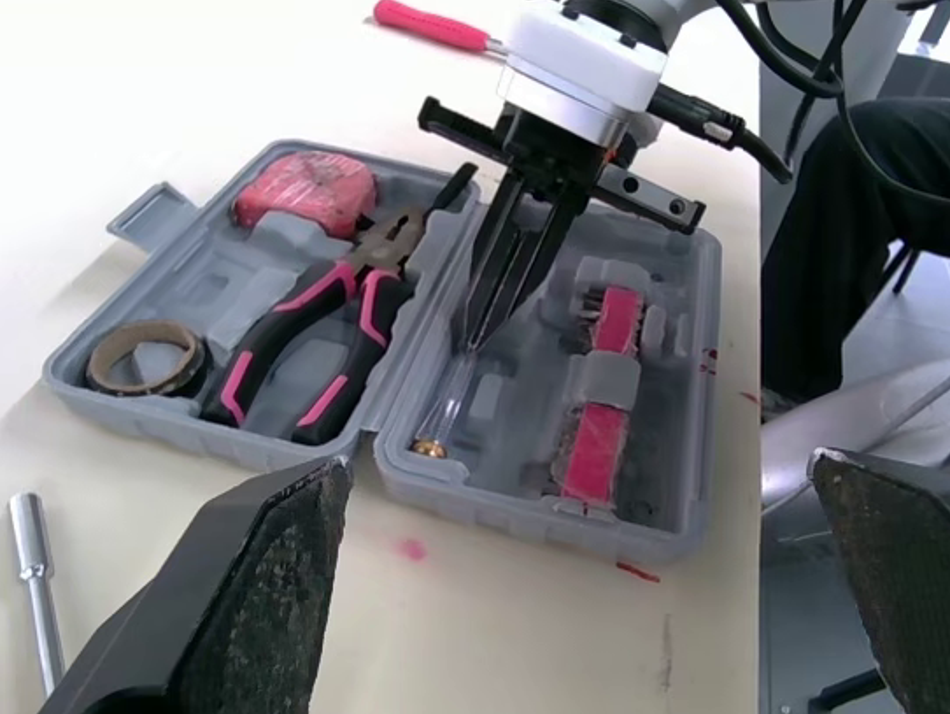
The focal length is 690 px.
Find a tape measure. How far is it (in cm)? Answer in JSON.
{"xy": [304, 183], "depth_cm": 33.9}
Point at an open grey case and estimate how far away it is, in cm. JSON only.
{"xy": [537, 511], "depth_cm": 22.9}
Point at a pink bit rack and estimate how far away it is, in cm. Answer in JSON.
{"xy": [595, 453], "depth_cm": 25.2}
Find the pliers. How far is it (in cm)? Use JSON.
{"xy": [367, 339], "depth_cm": 27.5}
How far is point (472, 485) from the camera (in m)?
0.248
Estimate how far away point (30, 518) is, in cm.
22.3
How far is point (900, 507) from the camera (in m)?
0.081
